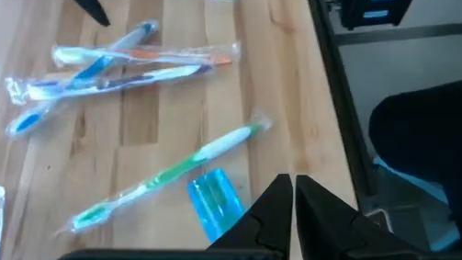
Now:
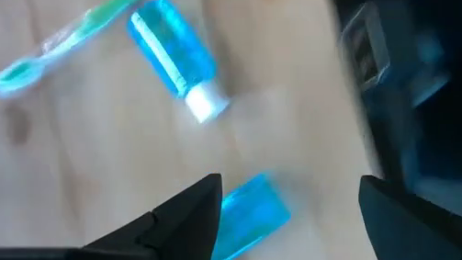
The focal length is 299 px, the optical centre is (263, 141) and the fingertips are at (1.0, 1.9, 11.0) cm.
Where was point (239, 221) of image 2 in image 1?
out of view
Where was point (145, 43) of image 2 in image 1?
[197, 202]
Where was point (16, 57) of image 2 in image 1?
[95, 200]
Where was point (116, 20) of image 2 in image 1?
[178, 179]
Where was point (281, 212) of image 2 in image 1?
out of view
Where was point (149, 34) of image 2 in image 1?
[202, 197]
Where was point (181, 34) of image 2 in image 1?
[229, 200]
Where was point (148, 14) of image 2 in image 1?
[206, 183]
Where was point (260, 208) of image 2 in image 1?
out of view
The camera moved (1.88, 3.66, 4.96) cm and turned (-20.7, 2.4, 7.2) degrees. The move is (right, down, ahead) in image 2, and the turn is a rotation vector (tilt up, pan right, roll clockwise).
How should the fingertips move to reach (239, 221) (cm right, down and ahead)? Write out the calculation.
Same point in image 1: out of view, so can't triangulate
Depth by eye: about 19.7 cm
Right of the camera = (x - centre x) * depth / focal length = (239 - 263) * 19.7 / 299 = -1.6 cm
Down from the camera = (y - centre y) * depth / focal length = (221 - 141) * 19.7 / 299 = 5.3 cm
Offset = (right, down, depth) - fingertips = (-1.6, 5.3, 19.7) - (1.0, 1.9, 11.0) = (-2.6, 3.4, 8.7) cm
Would the fingertips close on that exact spot? no
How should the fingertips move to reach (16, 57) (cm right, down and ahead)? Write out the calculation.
Same point in image 1: (95, 200)
Lens distortion: small
With the camera's turn undone = (95, 200) rotated by (20.7, -2.4, -7.2) degrees = (83, 113)
Disparity in x = 83 - 16 = 67 px
Pixels from centre = 83 - 263 = -180 px
Depth = (focal length * move right - pixels from centre * move ahead) / disparity = (299 * 1.88 - (-180) * 4.96) / 67 = (562.12 - (-892.8)) / 67 = 1454.92 / 67 = 21.7 cm
Right of the camera: about -18.3 cm
Down from the camera: about -6.2 cm
Offset = (right, down, depth) - fingertips = (-18.3, -6.2, 21.7) - (1.0, 1.9, 11.0) = (-19.3, -8.1, 10.7) cm
Would the fingertips close on that exact spot? no
